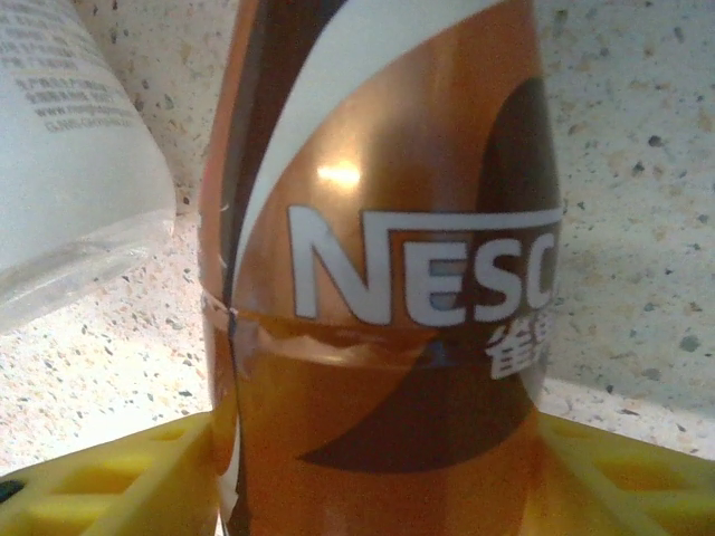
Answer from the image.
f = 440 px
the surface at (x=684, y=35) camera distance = 7.3 cm
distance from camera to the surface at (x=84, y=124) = 7.6 cm
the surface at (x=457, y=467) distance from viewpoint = 6.2 cm
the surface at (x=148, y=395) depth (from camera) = 16.1 cm
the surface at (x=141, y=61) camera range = 10.9 cm
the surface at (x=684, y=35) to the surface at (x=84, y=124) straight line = 10.5 cm
